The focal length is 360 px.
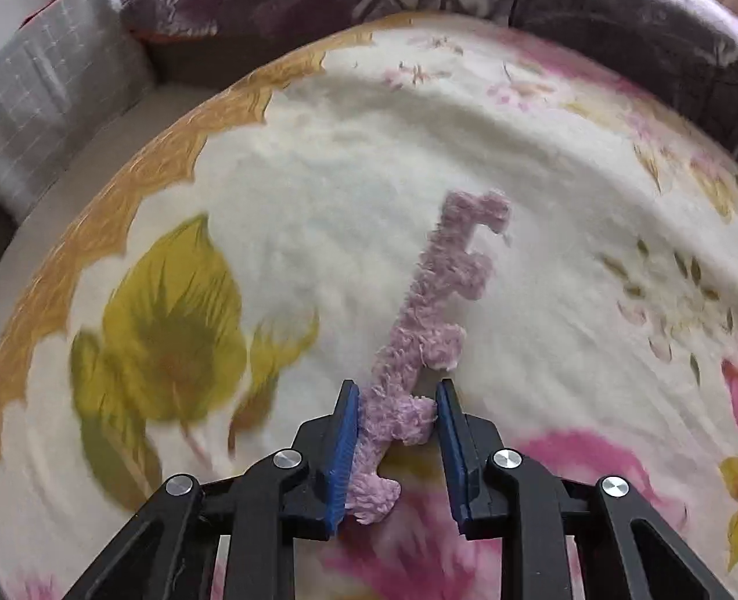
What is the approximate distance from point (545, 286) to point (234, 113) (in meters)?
0.234

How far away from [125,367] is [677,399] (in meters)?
0.251

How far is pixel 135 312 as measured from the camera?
15.5 cm

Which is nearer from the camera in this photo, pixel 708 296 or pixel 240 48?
pixel 708 296

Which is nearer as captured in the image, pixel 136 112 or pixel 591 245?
pixel 591 245

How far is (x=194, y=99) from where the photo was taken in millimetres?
771

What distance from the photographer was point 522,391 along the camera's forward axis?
0.392 ft

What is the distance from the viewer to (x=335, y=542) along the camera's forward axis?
0.341ft

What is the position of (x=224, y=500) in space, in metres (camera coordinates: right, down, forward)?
(-0.035, 0.046, 0.069)

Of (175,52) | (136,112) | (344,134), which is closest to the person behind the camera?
(344,134)

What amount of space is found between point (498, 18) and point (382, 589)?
0.442 meters

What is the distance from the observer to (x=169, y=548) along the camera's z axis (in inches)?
1.89

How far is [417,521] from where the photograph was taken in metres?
0.104

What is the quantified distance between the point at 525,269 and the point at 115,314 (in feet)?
0.667

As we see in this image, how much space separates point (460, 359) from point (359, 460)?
0.052 meters

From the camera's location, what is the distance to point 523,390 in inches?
4.70

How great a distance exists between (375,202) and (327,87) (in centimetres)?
11.8

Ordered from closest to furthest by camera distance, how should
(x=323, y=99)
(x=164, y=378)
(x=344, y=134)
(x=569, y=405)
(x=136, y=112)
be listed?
(x=569, y=405) → (x=164, y=378) → (x=344, y=134) → (x=323, y=99) → (x=136, y=112)

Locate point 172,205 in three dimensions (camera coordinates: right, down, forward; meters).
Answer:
(-0.118, -0.056, 0.185)

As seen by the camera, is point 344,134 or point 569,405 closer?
point 569,405

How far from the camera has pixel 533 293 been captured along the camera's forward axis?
13.6cm

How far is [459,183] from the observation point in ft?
0.535

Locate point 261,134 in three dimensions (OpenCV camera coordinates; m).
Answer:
(-0.070, -0.105, 0.204)
